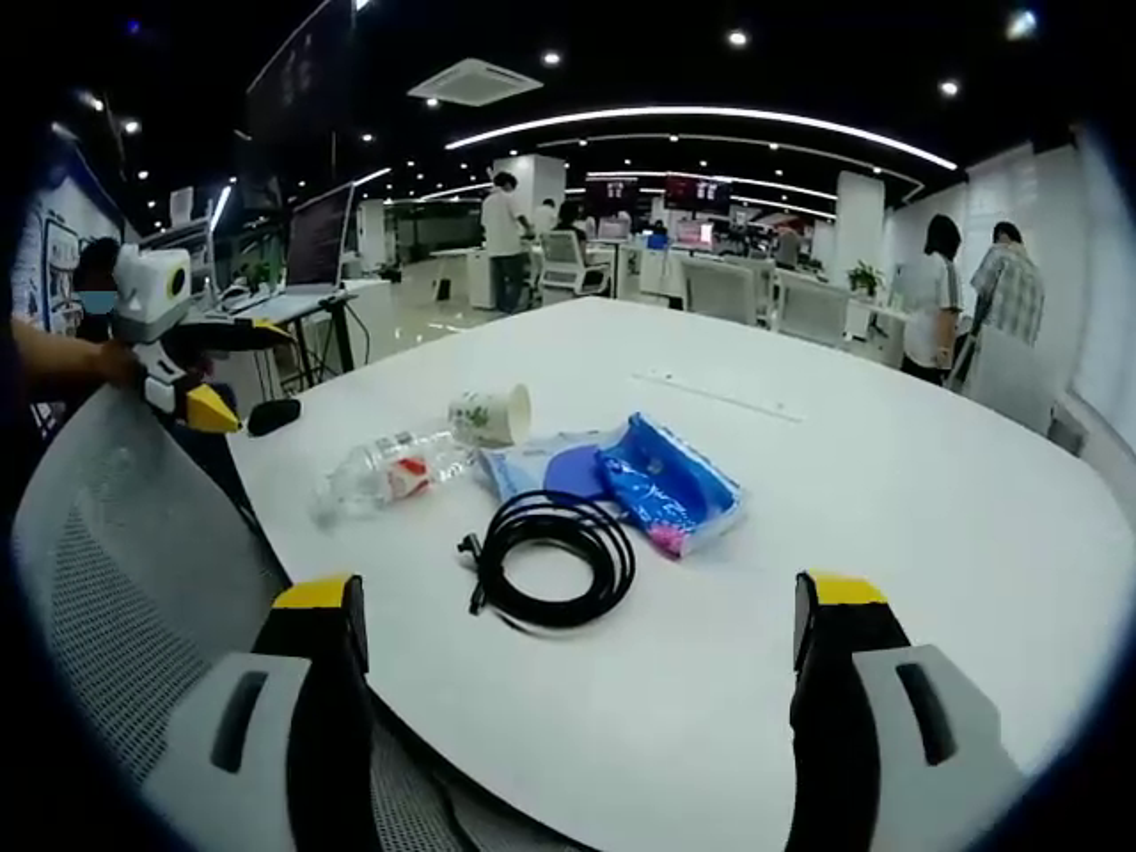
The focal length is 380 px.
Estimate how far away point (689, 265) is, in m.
1.62
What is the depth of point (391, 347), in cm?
212.0
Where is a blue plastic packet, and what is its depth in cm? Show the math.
Pixel: (668, 487)
Opposite edges: (636, 519), (698, 453)
Span in pixels = √((698 − 636)² + (519 − 453)²) = 91 px
Actual span ≈ 8.1 cm
Depth = focal length × actual span / span in pixels = 380 × 8.1 / 91 = 33.8 cm
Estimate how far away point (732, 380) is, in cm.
64.6
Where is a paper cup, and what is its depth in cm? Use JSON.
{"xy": [487, 418], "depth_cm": 40.4}
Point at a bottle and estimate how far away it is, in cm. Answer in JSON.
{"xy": [393, 469], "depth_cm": 32.4}
